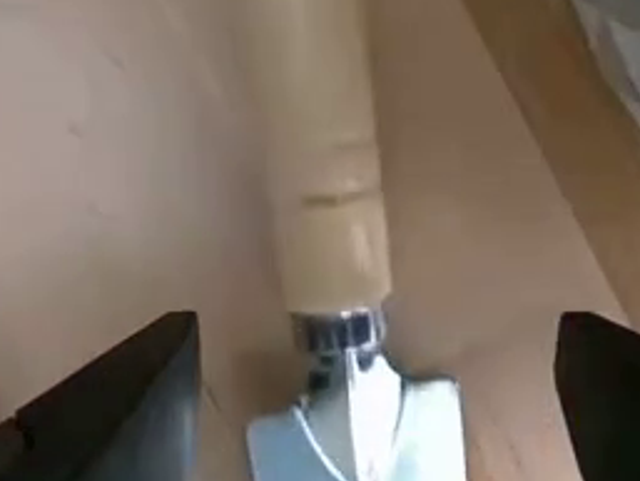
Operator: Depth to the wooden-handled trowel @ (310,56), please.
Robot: 11.5 cm
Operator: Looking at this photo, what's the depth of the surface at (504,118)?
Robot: 12.6 cm
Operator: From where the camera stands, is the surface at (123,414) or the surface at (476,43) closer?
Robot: the surface at (123,414)
